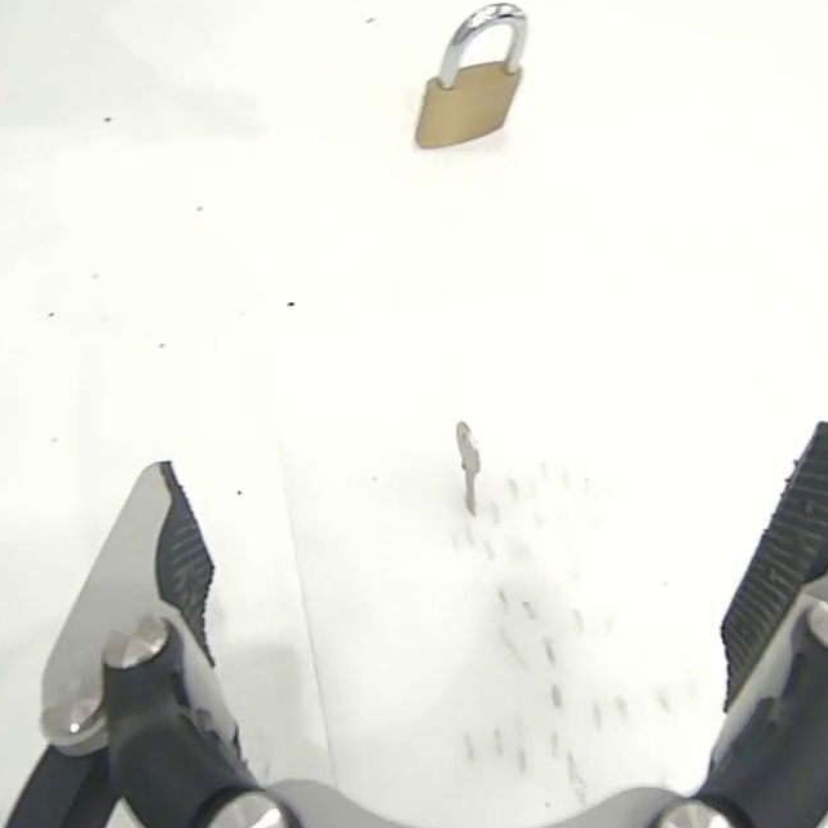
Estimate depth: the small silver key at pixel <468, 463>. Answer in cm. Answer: Depth: 22.5 centimeters.
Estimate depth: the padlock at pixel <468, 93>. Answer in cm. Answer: Depth: 25.3 centimeters.
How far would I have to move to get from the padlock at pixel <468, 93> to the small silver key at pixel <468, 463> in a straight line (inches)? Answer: About 6.0 inches apart.
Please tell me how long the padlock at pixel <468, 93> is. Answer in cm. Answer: I'd say 6.1 centimeters.
